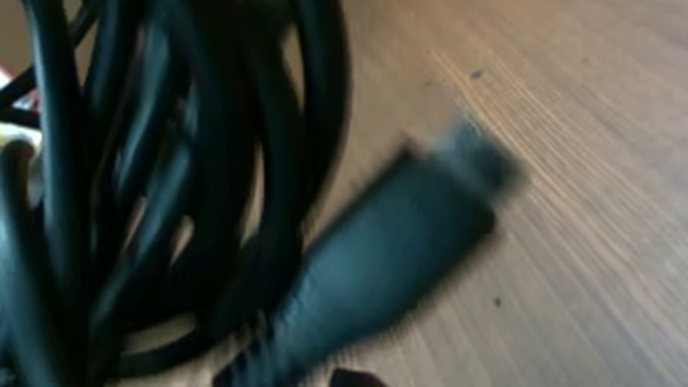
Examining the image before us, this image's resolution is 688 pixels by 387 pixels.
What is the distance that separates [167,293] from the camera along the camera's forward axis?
0.10 metres

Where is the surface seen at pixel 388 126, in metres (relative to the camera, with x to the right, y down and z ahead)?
(0.029, -0.049, 0.551)

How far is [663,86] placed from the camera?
39.8 cm

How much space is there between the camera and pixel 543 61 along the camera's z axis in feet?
1.56

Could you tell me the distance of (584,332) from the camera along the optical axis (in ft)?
1.11

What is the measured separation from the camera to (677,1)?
430 mm

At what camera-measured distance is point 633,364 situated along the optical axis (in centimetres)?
31.6

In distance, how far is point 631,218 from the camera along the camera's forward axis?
0.36 m

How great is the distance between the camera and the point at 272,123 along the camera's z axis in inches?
3.69

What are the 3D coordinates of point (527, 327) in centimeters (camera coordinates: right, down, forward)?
(7.7, 5.8, 35.8)

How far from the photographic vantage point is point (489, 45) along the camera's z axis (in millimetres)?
526

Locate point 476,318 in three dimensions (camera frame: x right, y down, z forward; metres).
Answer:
(0.059, 0.058, 0.382)
